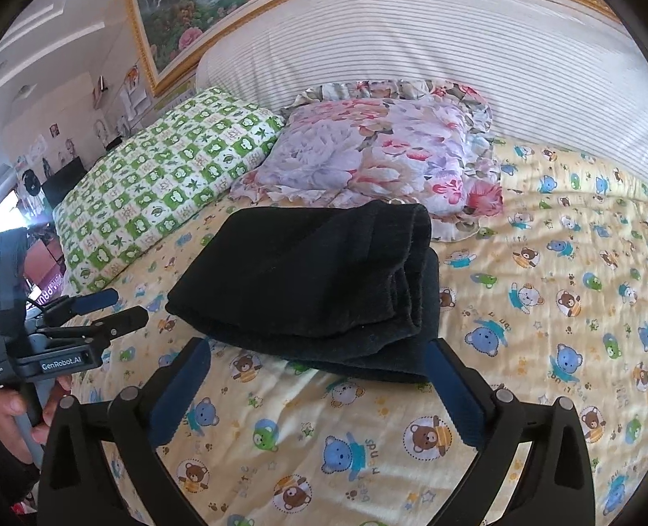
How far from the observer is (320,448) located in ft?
0.480

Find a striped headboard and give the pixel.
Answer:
(446, 51)

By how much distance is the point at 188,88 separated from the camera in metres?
0.958

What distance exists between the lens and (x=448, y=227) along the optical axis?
0.279 metres

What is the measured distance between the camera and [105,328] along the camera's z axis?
135 mm

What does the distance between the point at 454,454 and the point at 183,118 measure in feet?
2.440

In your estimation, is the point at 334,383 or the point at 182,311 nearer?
the point at 334,383

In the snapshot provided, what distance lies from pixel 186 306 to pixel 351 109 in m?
0.396

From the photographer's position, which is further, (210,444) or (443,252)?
(443,252)

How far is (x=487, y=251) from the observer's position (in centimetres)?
23.3

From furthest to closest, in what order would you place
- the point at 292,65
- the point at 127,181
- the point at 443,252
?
the point at 292,65 > the point at 127,181 > the point at 443,252

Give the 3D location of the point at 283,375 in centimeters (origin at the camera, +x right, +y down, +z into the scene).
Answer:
(-3.4, 9.6, 20.5)

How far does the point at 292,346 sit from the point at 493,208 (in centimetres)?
28.2

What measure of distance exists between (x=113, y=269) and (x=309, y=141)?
0.435 m

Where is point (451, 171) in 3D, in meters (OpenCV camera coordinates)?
(0.168, -0.121, 0.298)

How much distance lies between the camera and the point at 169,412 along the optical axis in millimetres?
63

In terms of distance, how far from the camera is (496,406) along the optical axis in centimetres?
5.9

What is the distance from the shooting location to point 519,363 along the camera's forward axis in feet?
0.454
